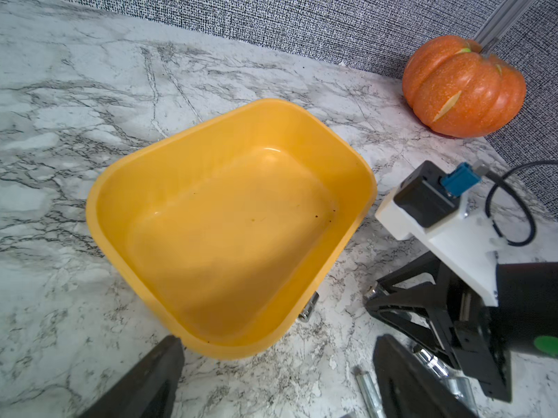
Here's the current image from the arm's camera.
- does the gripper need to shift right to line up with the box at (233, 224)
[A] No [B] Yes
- [A]
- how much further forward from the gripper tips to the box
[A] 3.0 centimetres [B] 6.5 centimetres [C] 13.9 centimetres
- [C]
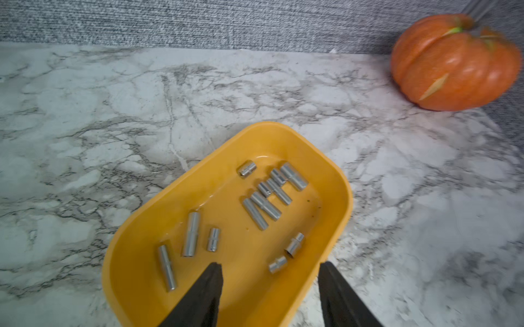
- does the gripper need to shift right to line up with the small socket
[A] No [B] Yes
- [B]
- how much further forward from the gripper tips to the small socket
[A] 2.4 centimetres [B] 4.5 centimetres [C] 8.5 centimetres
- [C]
